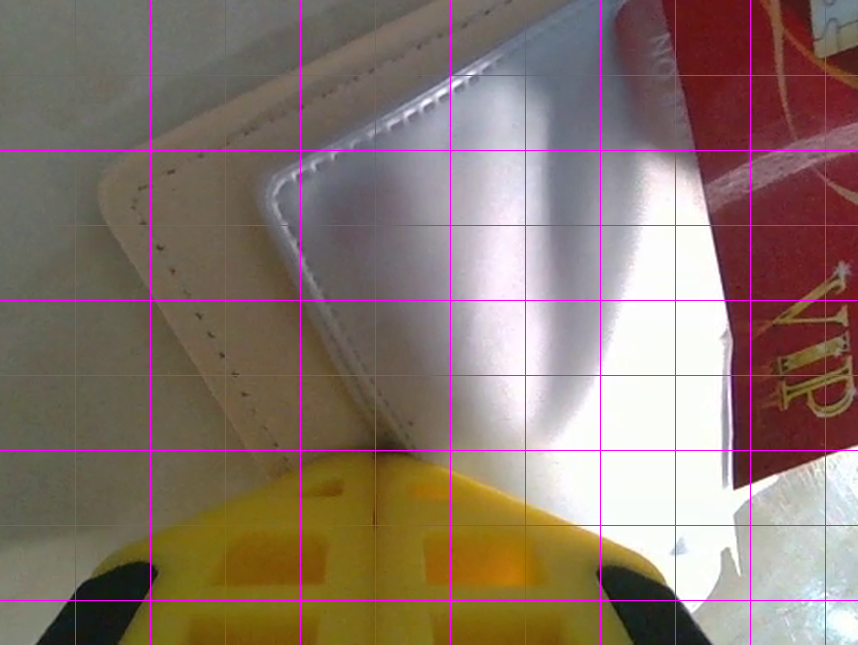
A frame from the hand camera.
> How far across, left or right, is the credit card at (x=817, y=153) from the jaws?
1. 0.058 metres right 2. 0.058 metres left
1
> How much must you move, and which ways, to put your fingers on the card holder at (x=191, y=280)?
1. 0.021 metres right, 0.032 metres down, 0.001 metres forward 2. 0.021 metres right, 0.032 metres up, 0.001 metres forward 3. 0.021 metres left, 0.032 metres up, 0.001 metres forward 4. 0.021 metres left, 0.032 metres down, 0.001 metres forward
3
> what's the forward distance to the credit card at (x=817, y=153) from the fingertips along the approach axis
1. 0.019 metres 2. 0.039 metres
1
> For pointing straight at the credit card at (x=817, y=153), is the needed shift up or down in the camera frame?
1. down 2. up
2
